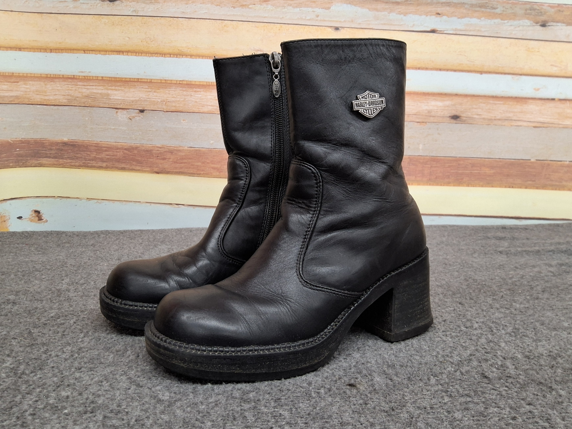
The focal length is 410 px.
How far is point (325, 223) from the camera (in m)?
0.29
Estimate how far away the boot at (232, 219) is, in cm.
41.9
